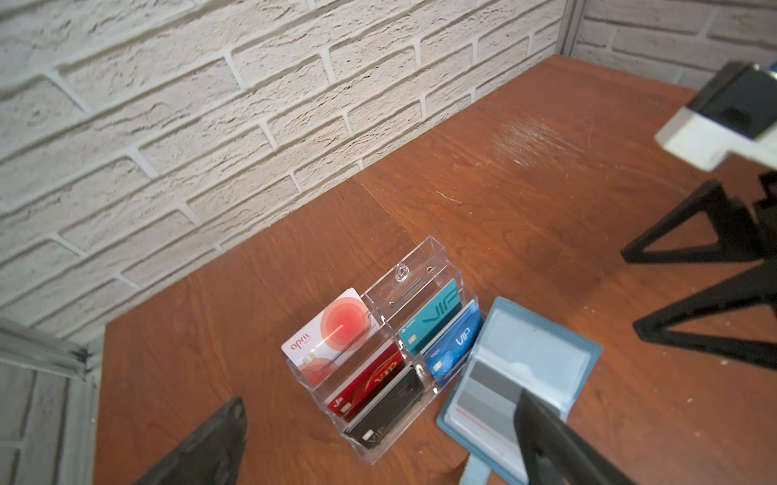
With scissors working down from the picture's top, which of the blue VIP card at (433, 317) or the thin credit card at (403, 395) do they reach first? the blue VIP card
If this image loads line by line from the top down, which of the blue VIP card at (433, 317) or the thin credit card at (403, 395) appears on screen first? the blue VIP card
